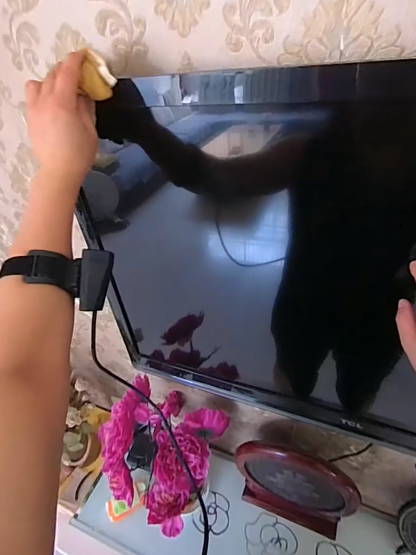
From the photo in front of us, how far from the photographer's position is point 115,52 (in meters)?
0.444

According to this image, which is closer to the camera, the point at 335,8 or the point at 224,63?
the point at 335,8

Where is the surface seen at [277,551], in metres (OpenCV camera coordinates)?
(0.179, 0.702, 0.843)

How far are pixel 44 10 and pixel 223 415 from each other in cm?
84.8

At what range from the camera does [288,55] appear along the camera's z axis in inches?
14.65

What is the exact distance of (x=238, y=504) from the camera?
3.030 ft

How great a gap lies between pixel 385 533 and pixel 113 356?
2.816 ft

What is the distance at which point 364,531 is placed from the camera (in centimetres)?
84.6

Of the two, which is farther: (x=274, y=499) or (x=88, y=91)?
(x=274, y=499)

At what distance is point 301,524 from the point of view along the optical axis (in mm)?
888

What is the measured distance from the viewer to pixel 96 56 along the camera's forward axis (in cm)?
38.6

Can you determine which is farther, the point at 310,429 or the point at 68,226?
the point at 310,429

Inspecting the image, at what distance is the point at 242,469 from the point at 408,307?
0.653 meters

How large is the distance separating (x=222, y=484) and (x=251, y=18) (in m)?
1.074

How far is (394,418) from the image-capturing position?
111.3 centimetres

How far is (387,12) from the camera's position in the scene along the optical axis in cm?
32.1

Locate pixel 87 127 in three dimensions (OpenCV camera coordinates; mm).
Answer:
(-143, -178, 390)

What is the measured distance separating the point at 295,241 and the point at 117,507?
0.988 metres

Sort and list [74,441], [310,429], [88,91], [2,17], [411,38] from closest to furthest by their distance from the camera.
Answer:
[411,38] → [88,91] → [2,17] → [310,429] → [74,441]

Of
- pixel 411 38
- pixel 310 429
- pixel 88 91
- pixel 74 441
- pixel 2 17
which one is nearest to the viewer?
pixel 411 38

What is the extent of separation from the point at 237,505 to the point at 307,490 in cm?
25.6

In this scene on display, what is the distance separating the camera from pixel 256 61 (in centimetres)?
38.9

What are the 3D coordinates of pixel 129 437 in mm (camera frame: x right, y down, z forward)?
(-154, 313, 642)
